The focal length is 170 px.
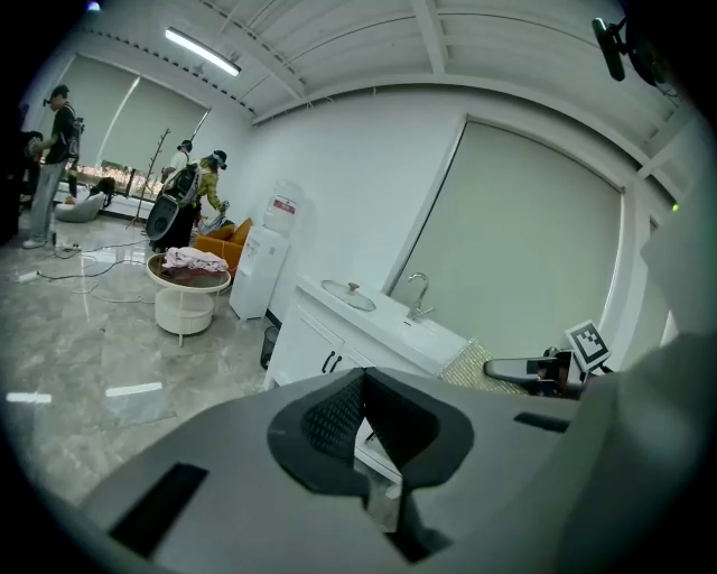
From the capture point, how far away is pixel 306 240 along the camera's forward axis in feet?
4.781

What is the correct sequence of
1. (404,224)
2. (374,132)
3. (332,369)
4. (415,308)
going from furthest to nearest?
1. (374,132)
2. (404,224)
3. (415,308)
4. (332,369)

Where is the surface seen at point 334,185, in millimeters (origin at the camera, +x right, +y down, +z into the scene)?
(-223, -886, 1360)

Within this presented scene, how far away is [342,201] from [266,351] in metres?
1.294

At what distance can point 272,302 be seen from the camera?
1631 mm

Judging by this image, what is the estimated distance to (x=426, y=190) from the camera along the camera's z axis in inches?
39.61

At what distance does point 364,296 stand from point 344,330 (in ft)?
1.273

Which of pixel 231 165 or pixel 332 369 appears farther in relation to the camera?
pixel 231 165

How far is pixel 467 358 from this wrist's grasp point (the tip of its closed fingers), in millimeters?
212

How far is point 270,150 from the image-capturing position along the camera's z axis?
6.632 ft

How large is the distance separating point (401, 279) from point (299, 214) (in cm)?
114.3

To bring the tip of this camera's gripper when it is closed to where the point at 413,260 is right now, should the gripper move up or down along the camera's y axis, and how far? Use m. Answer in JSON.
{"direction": "up", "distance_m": 0.235}

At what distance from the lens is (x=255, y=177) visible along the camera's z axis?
2.103m

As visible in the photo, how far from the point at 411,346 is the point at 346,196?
1236 millimetres

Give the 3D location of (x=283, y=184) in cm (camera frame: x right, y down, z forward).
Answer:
(-65.7, -88.3, 127.4)

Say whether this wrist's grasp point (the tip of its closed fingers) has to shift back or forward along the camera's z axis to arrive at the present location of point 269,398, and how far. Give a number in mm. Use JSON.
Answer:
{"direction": "back", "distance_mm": 44}

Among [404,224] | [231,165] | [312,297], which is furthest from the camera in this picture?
[231,165]

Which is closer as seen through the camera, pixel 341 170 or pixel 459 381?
pixel 459 381

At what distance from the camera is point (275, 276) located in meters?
1.550

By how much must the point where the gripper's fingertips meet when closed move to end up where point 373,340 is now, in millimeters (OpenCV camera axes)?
(43, 145, 488)

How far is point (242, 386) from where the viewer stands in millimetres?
845

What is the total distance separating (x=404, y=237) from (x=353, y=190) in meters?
0.610

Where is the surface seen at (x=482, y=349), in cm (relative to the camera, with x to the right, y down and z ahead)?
(19.5, 10.1, 22.6)

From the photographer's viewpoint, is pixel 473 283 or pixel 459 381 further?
pixel 473 283

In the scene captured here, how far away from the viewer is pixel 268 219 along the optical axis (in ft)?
4.409

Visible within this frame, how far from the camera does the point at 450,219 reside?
1.081m

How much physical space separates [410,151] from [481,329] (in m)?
1.369
